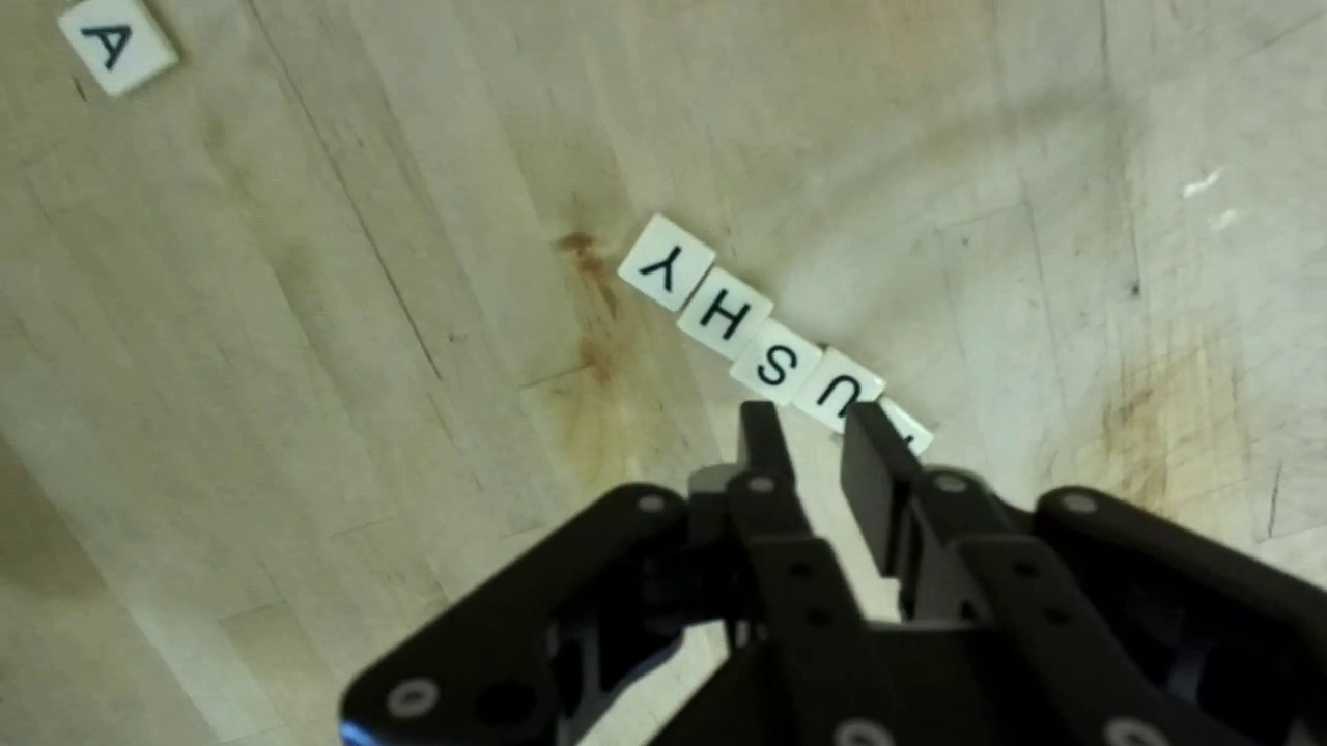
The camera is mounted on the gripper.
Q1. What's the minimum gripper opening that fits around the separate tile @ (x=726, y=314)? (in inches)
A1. Just about 0.7 in.

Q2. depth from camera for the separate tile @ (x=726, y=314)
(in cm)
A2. Around 19.5 cm.

